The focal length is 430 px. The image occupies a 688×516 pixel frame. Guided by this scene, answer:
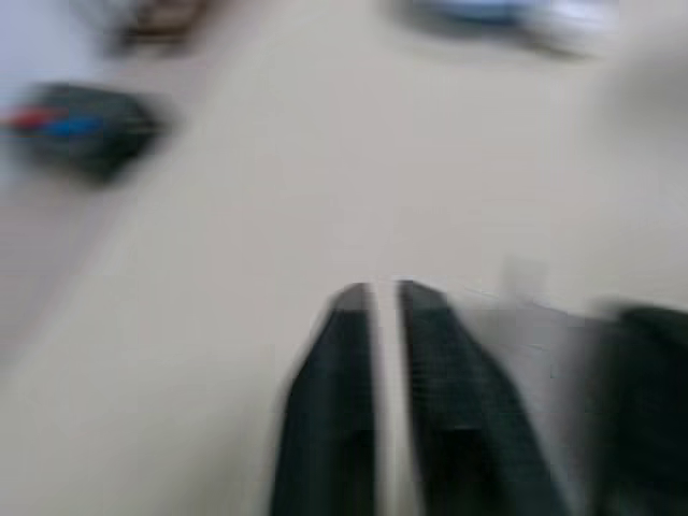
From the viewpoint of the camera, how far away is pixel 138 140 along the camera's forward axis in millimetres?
389

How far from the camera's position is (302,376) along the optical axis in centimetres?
7.0

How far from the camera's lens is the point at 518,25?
12.89 inches

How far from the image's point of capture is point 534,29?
12.53 inches

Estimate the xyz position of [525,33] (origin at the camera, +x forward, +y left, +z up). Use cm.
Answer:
(32.2, -13.6, 17.3)

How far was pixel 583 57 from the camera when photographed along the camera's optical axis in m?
0.292

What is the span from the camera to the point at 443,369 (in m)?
0.066

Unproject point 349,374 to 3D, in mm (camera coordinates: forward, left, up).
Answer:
(70, 0, -19)

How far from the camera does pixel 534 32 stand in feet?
1.045

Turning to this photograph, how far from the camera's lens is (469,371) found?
6.6cm

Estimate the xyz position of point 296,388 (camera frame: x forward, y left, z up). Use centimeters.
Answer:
(6.7, 0.8, -2.1)

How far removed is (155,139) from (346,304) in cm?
38.8

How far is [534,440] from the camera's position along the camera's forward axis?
0.199ft
